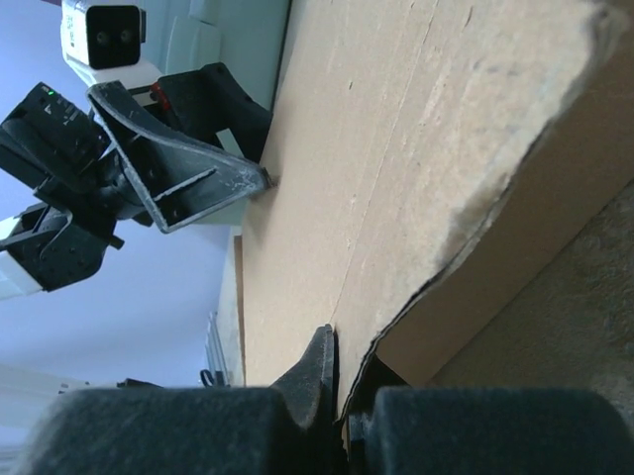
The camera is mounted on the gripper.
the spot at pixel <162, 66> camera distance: 36.9 cm
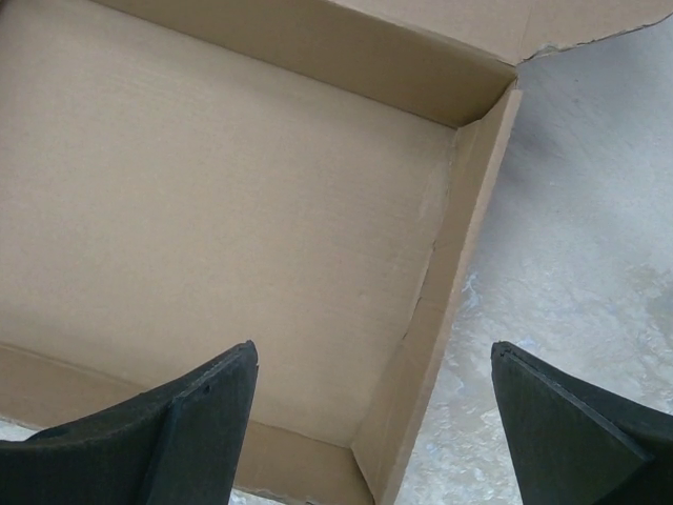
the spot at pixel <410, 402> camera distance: 18.3 cm
